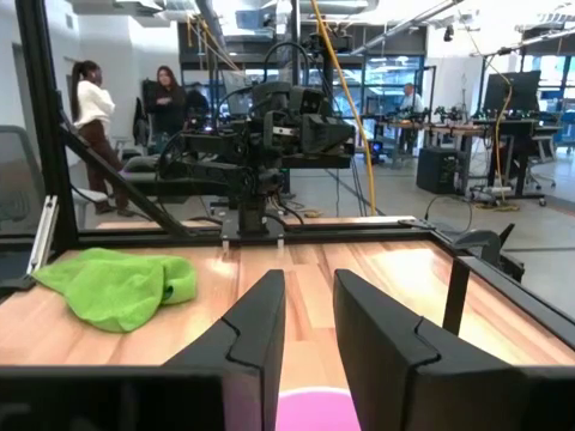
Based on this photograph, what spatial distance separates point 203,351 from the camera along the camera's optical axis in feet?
0.201

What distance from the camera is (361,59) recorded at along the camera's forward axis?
18.613 ft

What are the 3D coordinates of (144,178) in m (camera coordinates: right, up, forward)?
(-0.439, 0.112, 1.175)

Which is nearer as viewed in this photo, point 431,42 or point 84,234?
point 84,234

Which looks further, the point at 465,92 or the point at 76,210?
the point at 465,92

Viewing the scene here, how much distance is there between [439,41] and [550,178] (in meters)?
2.500

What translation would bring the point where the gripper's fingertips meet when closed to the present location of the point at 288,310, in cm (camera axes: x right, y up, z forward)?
(-0.7, -11.0, 41.9)

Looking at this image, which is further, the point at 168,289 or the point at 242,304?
the point at 168,289

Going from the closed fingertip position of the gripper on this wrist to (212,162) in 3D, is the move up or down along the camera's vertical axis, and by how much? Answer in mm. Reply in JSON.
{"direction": "up", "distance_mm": 130}

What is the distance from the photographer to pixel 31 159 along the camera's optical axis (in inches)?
72.43

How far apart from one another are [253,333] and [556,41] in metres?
7.108

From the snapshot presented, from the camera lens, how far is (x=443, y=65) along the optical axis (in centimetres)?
561.4

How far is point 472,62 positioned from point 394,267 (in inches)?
233.24

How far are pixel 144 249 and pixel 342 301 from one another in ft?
2.339

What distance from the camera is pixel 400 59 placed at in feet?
18.599

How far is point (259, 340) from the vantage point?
0.216 ft

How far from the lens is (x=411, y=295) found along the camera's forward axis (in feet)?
1.907

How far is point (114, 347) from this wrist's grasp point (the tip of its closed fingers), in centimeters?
40.8

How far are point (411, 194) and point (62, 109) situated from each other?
4728mm

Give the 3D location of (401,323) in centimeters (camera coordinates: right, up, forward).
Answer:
(2.2, -2.0, 7.3)

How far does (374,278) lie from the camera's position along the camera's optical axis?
64.2cm

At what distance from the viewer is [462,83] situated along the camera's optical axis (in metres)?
5.625

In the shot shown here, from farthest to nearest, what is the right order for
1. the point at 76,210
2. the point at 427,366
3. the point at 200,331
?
1. the point at 76,210
2. the point at 200,331
3. the point at 427,366

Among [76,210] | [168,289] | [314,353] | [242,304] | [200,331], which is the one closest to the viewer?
[242,304]

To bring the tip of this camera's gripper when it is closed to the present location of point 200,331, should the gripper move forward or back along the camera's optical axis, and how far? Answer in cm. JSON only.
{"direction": "forward", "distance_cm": 36.4}

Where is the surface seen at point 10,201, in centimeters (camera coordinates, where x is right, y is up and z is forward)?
(-131.6, 6.6, 178.7)

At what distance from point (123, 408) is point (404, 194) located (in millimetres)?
5168
